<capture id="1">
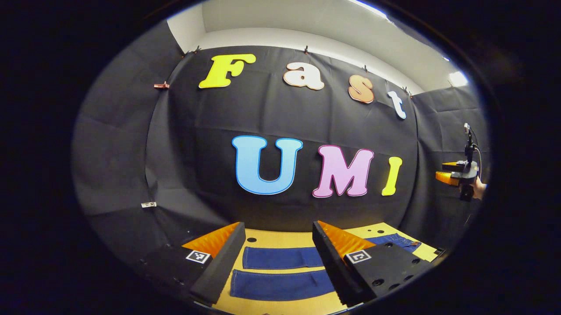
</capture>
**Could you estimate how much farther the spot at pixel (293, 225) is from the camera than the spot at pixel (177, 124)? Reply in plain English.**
Close to 15.3 centimetres.

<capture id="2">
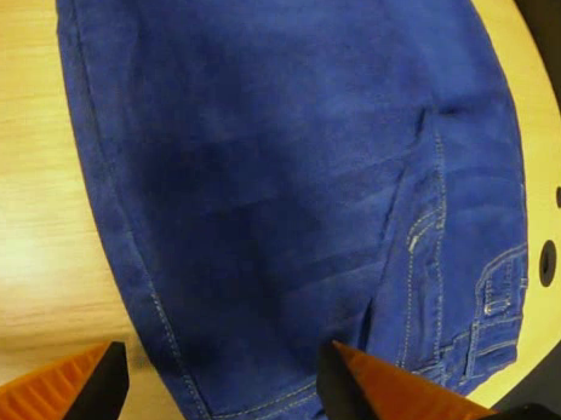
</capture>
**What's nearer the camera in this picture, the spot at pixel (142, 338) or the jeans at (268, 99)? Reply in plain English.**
Looks like the spot at pixel (142, 338).

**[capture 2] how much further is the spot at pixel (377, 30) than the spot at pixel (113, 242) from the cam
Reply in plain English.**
Roughly 8.3 centimetres.

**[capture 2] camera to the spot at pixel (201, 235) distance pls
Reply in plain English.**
The camera is 15.5 centimetres from the spot at pixel (201, 235).

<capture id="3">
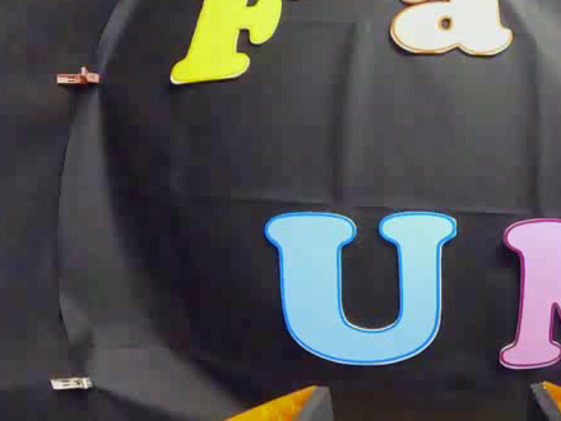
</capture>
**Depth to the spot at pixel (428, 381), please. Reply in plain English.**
It's roughly 61.6 centimetres from the lens.

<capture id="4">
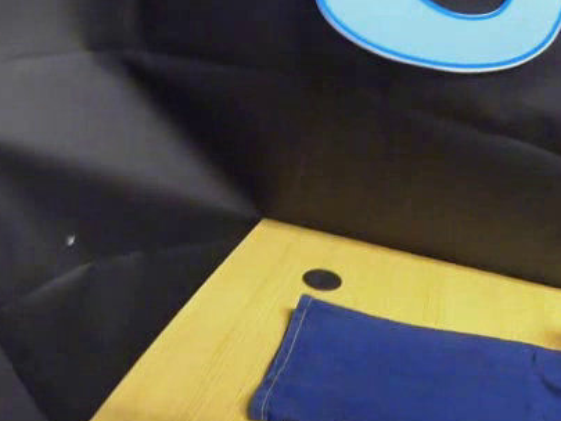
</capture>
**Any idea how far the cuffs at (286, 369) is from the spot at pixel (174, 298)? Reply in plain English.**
I get 35.2 centimetres.

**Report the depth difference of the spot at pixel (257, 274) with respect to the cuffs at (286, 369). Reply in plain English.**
It's 16.3 centimetres deeper.

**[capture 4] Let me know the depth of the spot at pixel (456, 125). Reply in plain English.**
Maybe 49.1 centimetres.

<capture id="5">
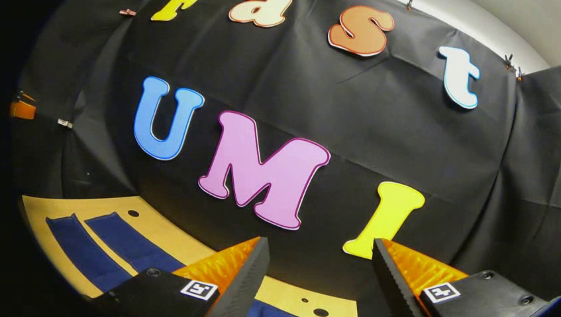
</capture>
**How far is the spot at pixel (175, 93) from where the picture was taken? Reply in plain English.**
69.1 centimetres or so.

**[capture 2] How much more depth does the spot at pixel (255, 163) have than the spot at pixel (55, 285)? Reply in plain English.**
by 3.9 centimetres

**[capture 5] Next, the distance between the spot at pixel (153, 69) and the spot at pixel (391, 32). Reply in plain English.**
It comes to 96.8 centimetres.

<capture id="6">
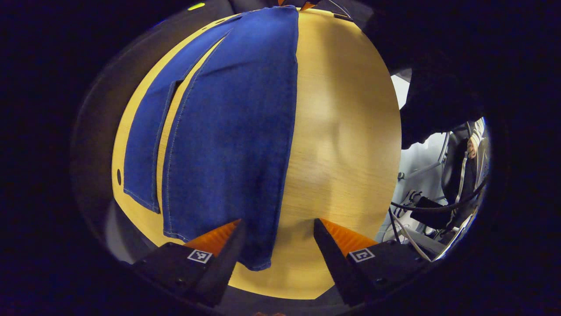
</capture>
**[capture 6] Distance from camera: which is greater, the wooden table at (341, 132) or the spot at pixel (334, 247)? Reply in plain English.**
Probably the wooden table at (341, 132).

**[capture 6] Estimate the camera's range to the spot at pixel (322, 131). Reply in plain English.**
Roughly 13.2 centimetres from the viewpoint.

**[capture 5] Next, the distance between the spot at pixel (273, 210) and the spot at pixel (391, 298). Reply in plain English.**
It comes to 60.4 centimetres.

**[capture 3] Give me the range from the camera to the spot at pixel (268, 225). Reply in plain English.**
70.6 centimetres.

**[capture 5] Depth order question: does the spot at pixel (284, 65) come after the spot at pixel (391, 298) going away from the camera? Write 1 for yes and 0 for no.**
1

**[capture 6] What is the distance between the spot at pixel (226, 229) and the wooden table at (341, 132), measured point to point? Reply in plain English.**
Just about 15.5 centimetres.

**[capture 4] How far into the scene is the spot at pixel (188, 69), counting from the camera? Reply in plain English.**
Maybe 53.6 centimetres.

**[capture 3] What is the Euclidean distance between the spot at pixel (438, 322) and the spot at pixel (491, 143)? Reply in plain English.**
I'd say 35.0 centimetres.

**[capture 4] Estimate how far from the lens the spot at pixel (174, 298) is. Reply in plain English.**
It's about 71.5 centimetres away.

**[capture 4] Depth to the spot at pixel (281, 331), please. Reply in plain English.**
47.9 centimetres.

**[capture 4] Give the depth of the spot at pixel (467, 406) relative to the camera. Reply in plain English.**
It's about 37.4 centimetres away.

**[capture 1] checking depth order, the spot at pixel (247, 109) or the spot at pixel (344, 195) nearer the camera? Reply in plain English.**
Looks like the spot at pixel (247, 109).

